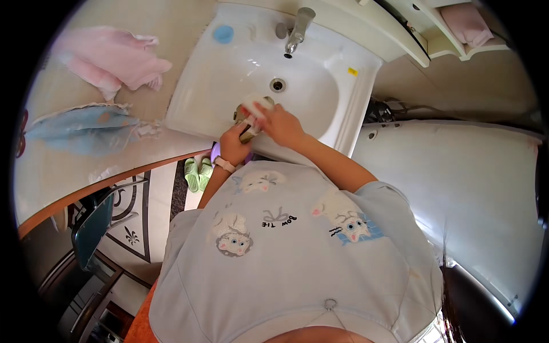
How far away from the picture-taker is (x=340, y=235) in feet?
0.61

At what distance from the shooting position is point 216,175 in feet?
1.25

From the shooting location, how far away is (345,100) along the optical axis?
1.681 feet

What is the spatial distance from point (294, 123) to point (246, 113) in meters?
0.12

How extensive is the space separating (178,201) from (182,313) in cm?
142.9

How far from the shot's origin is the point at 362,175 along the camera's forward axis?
32.5 centimetres

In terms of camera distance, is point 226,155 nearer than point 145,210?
Yes

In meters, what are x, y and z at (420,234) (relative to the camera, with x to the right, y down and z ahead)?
(0.196, 0.073, 0.184)

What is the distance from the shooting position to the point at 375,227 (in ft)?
0.67

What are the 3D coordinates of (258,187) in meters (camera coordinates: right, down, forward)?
(-0.042, 0.007, 0.292)

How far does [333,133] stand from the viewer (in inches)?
21.33

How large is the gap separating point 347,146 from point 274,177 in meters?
0.31

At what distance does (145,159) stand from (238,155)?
1.099 ft

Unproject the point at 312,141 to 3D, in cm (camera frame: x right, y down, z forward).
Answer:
(6.4, -9.0, 37.0)

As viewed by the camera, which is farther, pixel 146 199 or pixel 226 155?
pixel 146 199

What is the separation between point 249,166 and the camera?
41.0 cm

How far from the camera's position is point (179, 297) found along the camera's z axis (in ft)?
0.46

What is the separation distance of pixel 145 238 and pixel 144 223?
0.19m

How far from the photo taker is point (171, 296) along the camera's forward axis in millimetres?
141

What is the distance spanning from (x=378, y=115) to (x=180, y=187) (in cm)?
148.8
